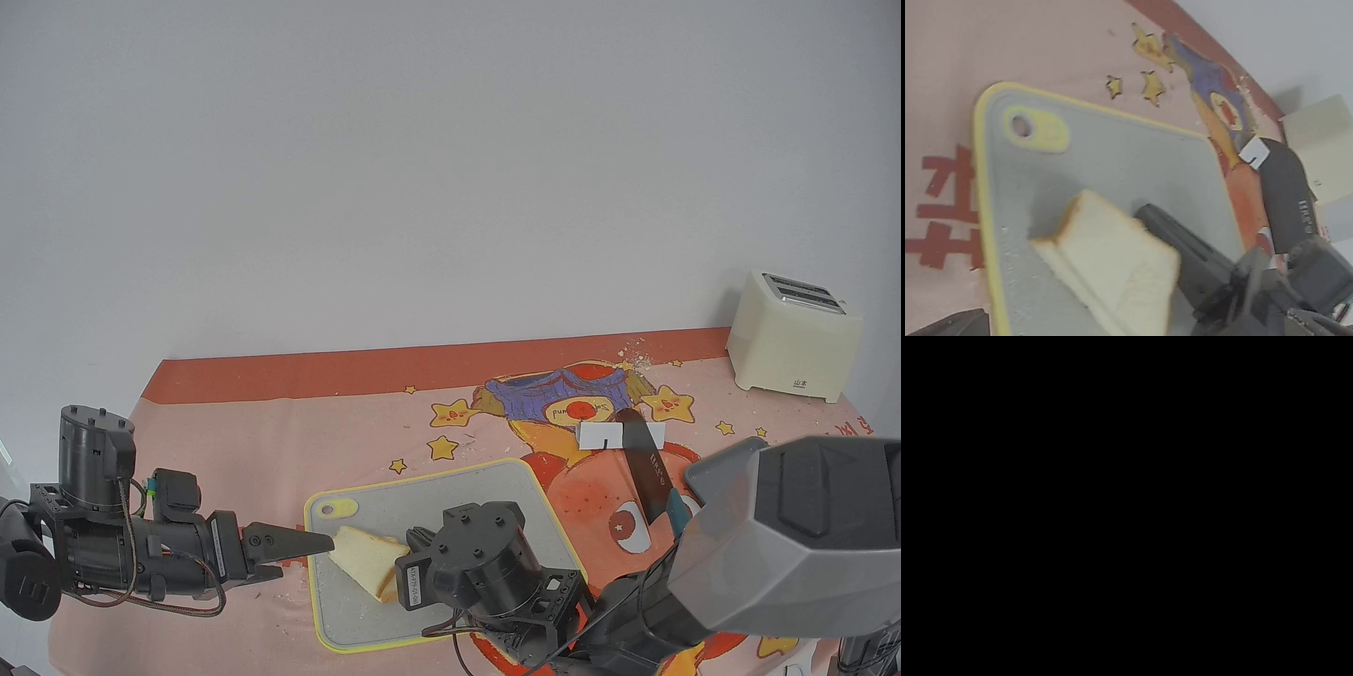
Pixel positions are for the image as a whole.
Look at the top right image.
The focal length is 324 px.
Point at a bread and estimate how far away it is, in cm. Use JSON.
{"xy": [1111, 278], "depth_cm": 15.0}
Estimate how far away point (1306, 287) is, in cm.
15.5
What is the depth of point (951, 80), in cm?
15.0
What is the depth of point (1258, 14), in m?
0.503
